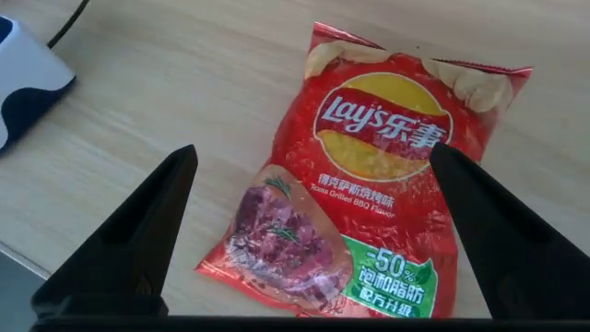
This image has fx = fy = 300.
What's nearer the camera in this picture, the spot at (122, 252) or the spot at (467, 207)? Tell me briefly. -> That's the spot at (122, 252).
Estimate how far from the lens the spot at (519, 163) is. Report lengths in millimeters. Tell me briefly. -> Close to 233 mm.
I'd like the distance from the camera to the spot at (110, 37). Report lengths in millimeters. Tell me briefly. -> I'd estimate 331 mm.
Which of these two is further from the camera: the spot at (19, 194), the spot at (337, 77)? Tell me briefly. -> the spot at (19, 194)
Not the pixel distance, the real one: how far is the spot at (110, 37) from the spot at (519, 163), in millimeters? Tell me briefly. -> Looks like 415 mm.
